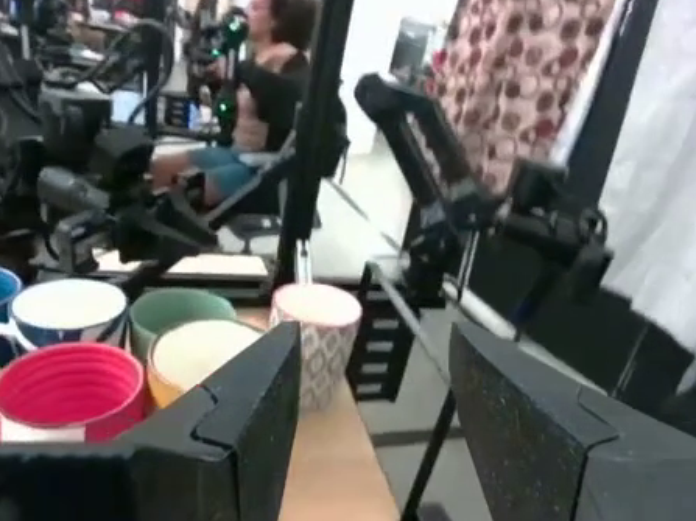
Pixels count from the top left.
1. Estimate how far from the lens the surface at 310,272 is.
2.4 ft
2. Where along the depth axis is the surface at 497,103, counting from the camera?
9.0 ft
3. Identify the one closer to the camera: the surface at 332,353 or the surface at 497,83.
the surface at 332,353
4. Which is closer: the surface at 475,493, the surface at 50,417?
the surface at 50,417
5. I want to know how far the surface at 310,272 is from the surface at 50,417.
1.4 ft
